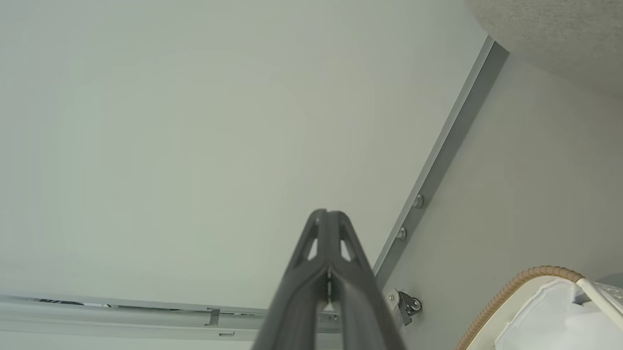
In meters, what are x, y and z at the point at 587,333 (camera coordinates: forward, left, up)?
(0.356, -0.336, -0.192)

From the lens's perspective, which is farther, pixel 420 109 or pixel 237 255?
pixel 237 255

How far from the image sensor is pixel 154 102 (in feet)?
1.922

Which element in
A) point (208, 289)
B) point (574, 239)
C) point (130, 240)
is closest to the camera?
point (574, 239)

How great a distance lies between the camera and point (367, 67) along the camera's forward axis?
60.9 centimetres

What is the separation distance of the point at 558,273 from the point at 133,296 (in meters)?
0.889

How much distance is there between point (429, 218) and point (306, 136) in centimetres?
39.0

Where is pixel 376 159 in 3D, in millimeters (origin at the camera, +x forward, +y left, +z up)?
(708, -146, 34)

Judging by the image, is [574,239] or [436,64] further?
[436,64]

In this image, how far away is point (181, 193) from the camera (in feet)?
2.236

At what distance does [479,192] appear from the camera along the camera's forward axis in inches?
25.76

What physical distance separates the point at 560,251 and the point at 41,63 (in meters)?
0.882

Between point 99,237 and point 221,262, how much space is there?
0.275m

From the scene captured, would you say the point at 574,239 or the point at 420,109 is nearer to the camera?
the point at 574,239

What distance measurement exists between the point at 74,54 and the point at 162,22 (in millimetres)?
155

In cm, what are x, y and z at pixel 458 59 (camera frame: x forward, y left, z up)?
(62.3, -28.7, 22.5)

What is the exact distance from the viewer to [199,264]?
781 millimetres

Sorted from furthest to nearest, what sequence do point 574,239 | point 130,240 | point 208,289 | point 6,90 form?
point 208,289
point 130,240
point 6,90
point 574,239

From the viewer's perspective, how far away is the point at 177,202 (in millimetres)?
691

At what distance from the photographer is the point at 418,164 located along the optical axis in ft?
2.384

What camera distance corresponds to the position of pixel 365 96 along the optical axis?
2.086 feet

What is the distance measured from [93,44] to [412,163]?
0.648 metres

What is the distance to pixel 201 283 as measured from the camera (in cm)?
81.1
